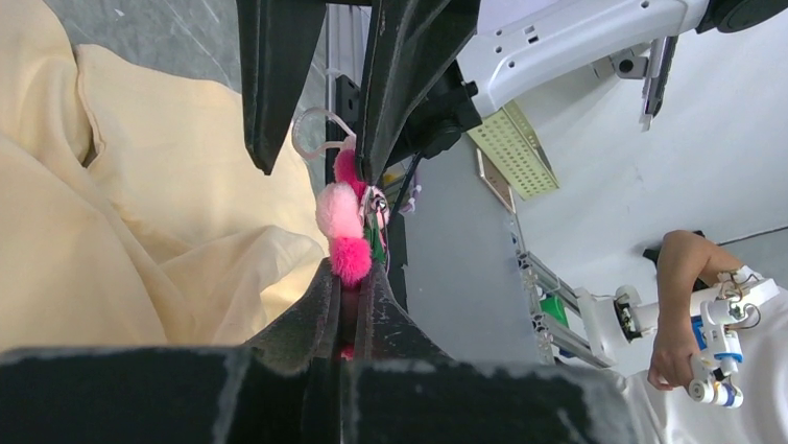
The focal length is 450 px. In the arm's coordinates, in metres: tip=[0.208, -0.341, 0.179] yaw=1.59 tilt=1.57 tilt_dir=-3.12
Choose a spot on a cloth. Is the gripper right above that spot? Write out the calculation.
Cloth: pixel (84, 280)
Going straight down, the gripper lands at: (238, 327)
Gap right in the picture ≈ -0.043 m
Gap up in the picture ≈ 0.032 m
Picture right, in the arm's axes = (cos(yaw), sin(yaw)) = (cos(1.59), sin(1.59)) = (-0.019, 1.000)
Picture up, in the arm's axes = (-sin(yaw), cos(yaw)) = (-1.000, -0.019)
Move = gap right × picture right + gap up × picture up = -0.043 × (-0.019, 1.000) + 0.032 × (-1.000, -0.019) = (-0.031, -0.044) m
Goal = tip + move = (0.208, -0.341) + (-0.031, -0.044) = (0.177, -0.385) m
Length of the move = √((-0.031)² + (-0.044)²) = 0.054 m
Lined up (within 0.02 m)? 0.054 ≥ 0.02, so no
